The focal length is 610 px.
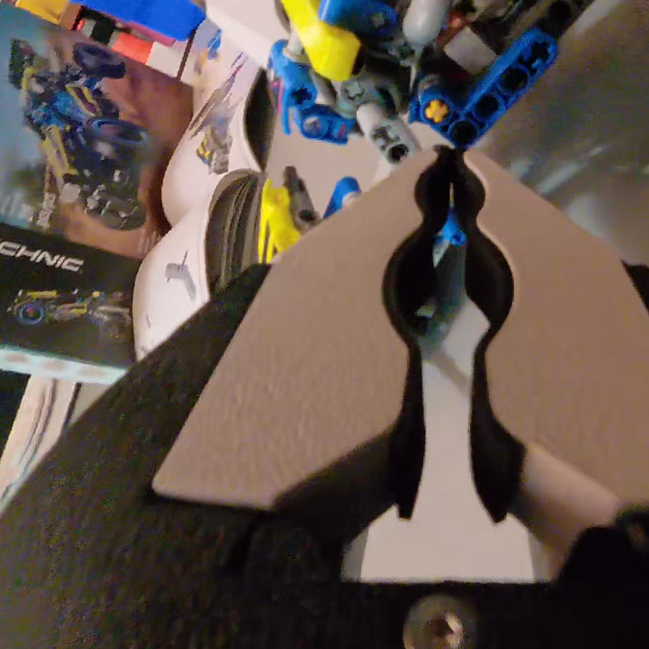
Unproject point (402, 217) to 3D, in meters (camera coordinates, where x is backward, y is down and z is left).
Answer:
(-0.106, -0.020, -0.014)

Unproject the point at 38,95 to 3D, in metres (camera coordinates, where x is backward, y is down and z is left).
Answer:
(-0.426, -0.156, 0.183)

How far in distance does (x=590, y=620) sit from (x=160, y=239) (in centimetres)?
40.6

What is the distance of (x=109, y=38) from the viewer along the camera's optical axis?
194.6 cm

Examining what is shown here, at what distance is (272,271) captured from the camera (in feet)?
0.326

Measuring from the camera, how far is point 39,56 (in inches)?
17.35

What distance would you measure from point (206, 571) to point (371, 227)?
58mm

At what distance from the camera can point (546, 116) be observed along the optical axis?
174 mm

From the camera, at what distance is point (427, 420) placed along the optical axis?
0.624 ft

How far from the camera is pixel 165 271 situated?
14.10 inches

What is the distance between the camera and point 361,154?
0.265 metres

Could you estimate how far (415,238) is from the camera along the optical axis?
0.101 metres

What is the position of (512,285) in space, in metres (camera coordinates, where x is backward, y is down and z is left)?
(-0.091, -0.006, -0.029)

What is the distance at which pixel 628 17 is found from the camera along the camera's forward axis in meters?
0.154
